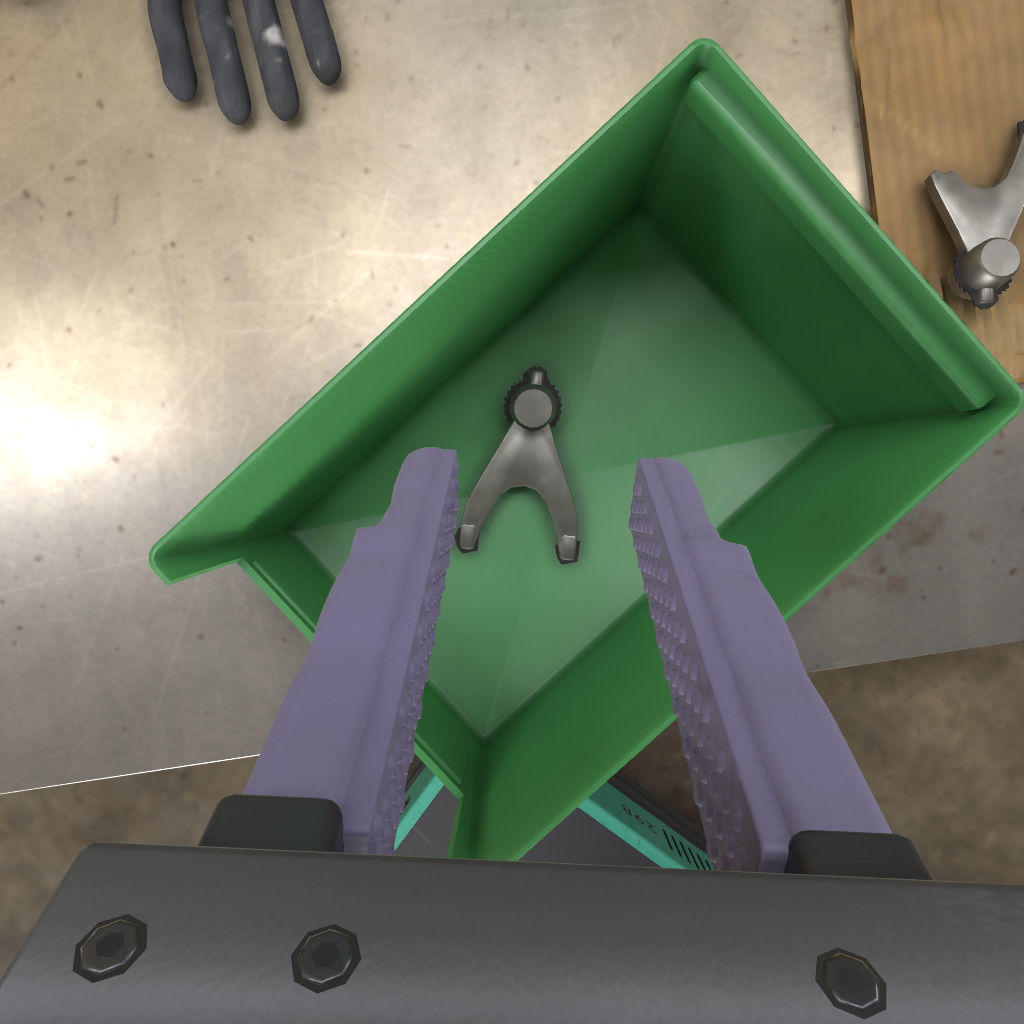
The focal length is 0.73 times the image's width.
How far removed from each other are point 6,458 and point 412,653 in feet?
1.126

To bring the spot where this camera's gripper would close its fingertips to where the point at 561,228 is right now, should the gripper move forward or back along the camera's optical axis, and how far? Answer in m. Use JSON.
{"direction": "forward", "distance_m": 0.110}

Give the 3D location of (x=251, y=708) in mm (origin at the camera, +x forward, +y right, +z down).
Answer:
(362, -125, 94)

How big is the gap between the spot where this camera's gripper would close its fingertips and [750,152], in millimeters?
143

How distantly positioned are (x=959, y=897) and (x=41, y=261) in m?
0.416

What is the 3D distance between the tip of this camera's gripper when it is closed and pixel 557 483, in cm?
17.3

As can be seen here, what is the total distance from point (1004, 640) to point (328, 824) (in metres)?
0.383

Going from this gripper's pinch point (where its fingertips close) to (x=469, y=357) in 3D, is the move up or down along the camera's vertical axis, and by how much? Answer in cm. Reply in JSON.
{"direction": "up", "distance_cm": 6.5}

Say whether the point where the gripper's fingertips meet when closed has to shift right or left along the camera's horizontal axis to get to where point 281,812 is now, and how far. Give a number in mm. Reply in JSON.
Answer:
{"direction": "left", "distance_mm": 30}

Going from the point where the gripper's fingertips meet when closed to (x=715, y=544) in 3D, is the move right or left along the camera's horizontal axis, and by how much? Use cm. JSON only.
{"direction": "right", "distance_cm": 2.7}

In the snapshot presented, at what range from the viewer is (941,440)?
0.249 meters

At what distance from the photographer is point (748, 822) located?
8.0 cm

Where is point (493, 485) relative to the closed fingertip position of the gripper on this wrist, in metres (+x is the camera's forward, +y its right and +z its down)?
(0.174, -0.016, -0.007)

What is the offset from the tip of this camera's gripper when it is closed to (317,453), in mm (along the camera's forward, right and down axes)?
(112, -80, -16)

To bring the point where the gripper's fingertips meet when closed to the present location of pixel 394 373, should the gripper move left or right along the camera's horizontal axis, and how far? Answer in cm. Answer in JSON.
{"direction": "left", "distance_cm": 4.9}

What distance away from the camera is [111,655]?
361 mm

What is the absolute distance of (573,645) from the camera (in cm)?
35.6

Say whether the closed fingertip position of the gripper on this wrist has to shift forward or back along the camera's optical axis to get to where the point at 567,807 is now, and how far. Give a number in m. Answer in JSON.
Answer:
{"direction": "forward", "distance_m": 0.069}

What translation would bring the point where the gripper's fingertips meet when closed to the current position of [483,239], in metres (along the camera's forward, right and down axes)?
(0.060, -0.016, -0.077)

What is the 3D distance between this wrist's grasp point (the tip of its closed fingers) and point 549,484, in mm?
173
